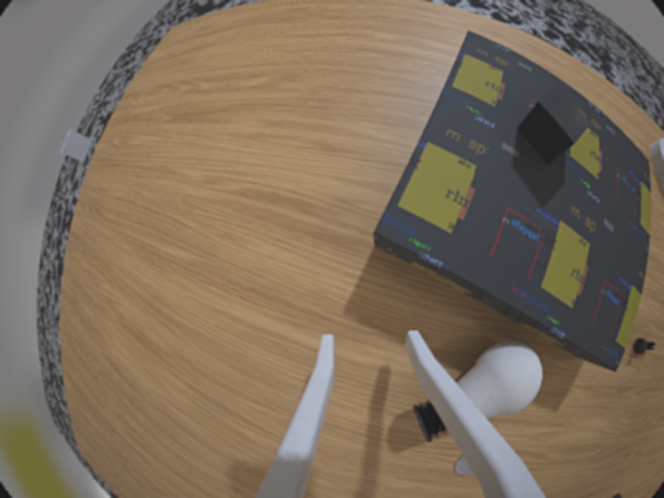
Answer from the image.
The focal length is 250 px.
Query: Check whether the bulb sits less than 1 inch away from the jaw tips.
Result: no
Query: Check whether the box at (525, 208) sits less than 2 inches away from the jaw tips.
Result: no
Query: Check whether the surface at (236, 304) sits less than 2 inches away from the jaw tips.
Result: no
